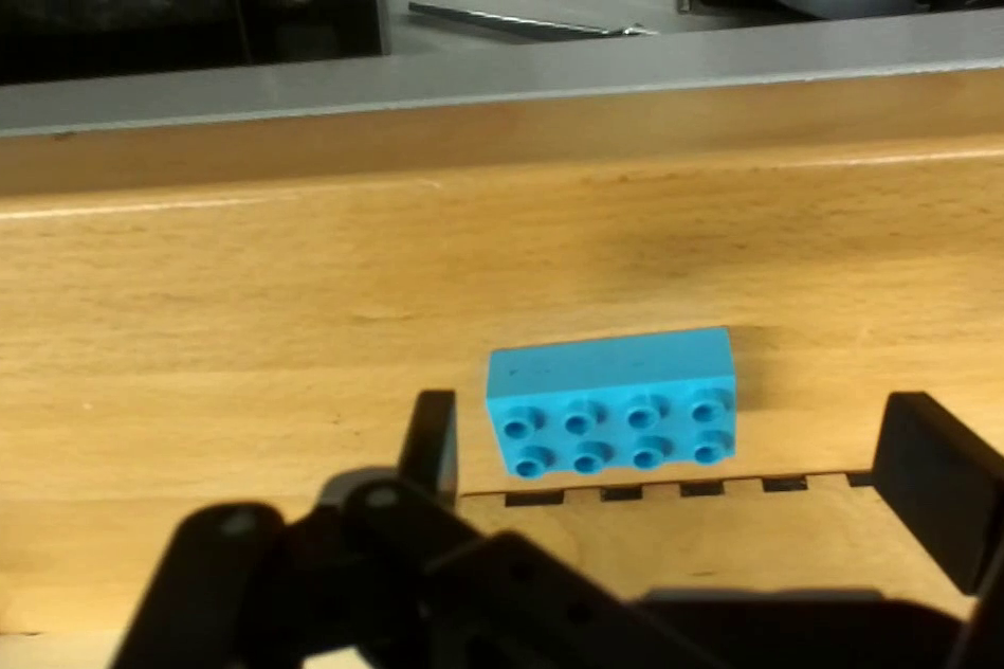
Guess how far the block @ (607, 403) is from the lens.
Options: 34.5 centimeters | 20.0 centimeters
20.0 centimeters
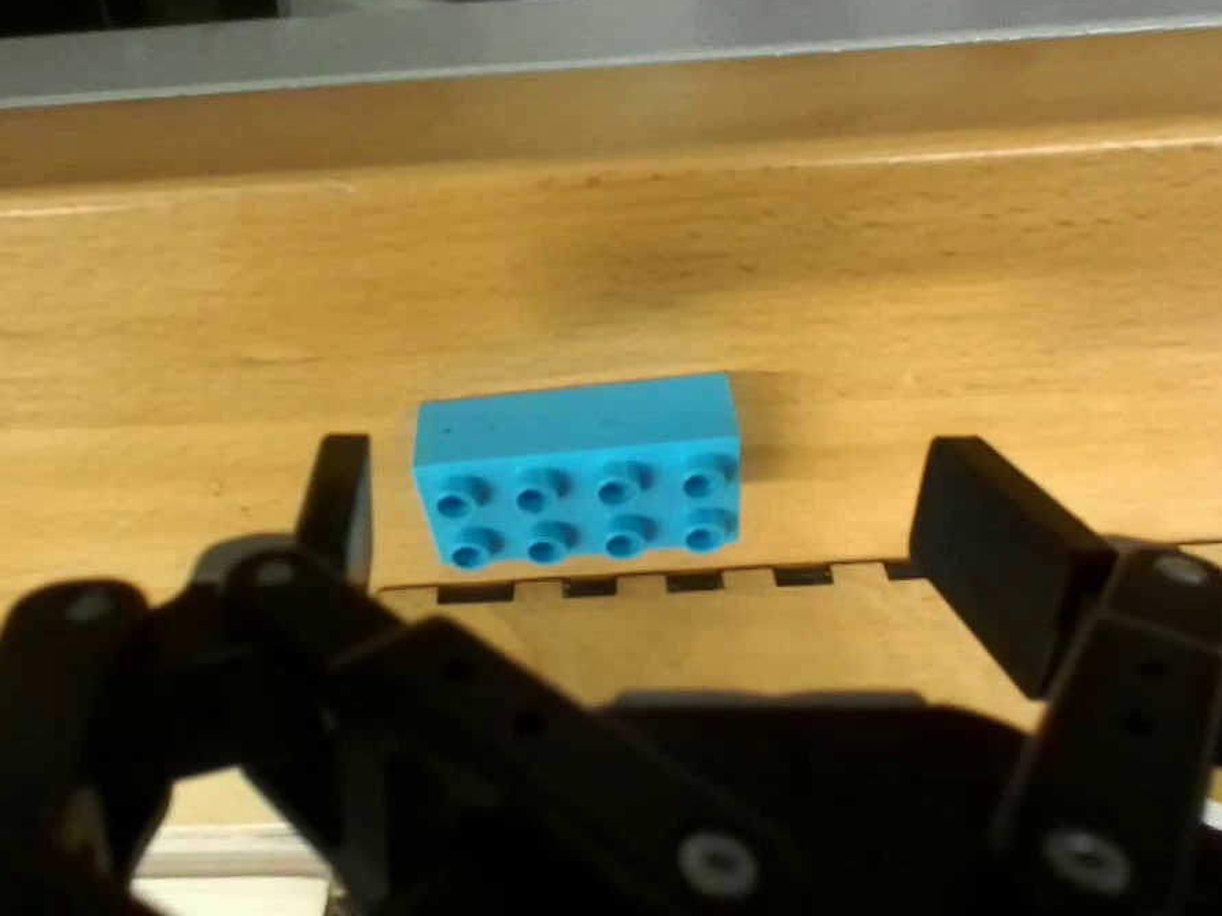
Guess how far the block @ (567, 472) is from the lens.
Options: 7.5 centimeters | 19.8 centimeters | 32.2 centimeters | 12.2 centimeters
19.8 centimeters
